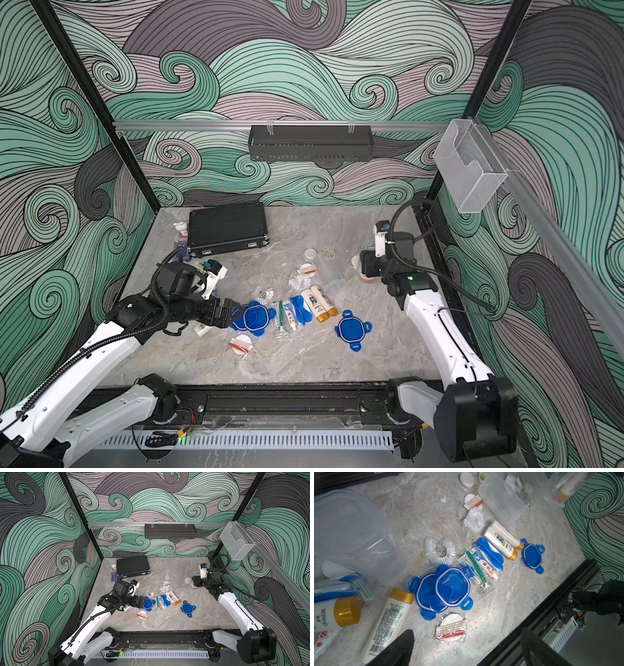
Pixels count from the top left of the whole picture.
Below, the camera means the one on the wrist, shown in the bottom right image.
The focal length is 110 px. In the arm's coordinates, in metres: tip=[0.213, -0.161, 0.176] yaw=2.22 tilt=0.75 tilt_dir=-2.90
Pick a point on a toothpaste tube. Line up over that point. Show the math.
Toothpaste tube: pixel (485, 563)
Where the gripper would land: (441, 610)
Error right in the picture ≈ 0.114 m
Error up in the picture ≈ 0.111 m
Picture right, in the arm's axes = (cos(yaw), sin(yaw)) = (cos(2.22), sin(2.22)) = (-0.605, 0.797)
Picture up, in the arm's axes = (-sin(yaw), cos(yaw)) = (-0.797, -0.605)
Move = error right · picture right + error up · picture up = 0.114 · (-0.605, 0.797) + 0.111 · (-0.797, -0.605) = (-0.157, 0.024) m
Target = tip + move = (0.213, -0.161) + (-0.157, 0.024) = (0.056, -0.137) m
Length of the move = √((-0.157)² + 0.024²) = 0.159 m
Lined up to begin with (within 0.02 m)? 0.159 ≥ 0.02, so no
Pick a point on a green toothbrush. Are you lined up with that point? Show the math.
Green toothbrush: pixel (475, 566)
Where the gripper would land: (441, 610)
Error right in the picture ≈ 0.083 m
Error up in the picture ≈ 0.101 m
Picture right, in the arm's axes = (cos(yaw), sin(yaw)) = (cos(2.22), sin(2.22)) = (-0.605, 0.797)
Picture up, in the arm's axes = (-sin(yaw), cos(yaw)) = (-0.797, -0.605)
Move = error right · picture right + error up · picture up = 0.083 · (-0.605, 0.797) + 0.101 · (-0.797, -0.605) = (-0.131, 0.005) m
Target = tip + move = (0.213, -0.161) + (-0.131, 0.005) = (0.082, -0.156) m
Length of the move = √((-0.131)² + 0.005²) = 0.131 m
Lined up (within 0.02 m)? 0.131 ≥ 0.02, so no
